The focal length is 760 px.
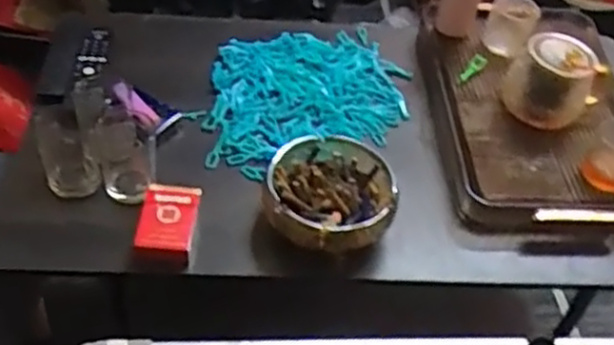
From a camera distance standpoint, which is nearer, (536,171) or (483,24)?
(536,171)

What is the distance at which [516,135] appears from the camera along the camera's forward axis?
937mm

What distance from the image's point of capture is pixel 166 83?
3.389 feet

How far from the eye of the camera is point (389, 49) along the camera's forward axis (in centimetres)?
109.1

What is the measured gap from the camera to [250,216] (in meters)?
0.831

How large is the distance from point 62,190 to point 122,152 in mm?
78

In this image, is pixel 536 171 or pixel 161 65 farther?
pixel 161 65

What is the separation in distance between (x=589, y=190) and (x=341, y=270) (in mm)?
309

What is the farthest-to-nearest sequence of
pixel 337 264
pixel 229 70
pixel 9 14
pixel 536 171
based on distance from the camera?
pixel 9 14 > pixel 229 70 > pixel 536 171 > pixel 337 264

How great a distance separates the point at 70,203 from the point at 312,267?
0.281m

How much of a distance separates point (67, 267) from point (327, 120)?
1.202 ft

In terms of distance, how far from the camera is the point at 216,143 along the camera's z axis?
0.902 m

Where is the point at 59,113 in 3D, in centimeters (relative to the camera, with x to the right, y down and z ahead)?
(-29.0, -6.9, 89.2)

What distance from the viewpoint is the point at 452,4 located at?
100.3 centimetres

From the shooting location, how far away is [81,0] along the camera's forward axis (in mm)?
1743

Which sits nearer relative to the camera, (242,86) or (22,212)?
(22,212)

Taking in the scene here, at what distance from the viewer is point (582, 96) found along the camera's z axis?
90.4 cm

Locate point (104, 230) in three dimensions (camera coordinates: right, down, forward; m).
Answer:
(-0.208, 0.060, 0.781)

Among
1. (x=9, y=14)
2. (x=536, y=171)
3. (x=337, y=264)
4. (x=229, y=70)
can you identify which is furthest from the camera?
(x=9, y=14)

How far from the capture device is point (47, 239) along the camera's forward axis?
76.9cm

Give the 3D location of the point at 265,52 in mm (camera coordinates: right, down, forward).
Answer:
(-56, -159, 1014)

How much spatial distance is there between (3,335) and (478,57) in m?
0.780

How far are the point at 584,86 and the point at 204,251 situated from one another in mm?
480
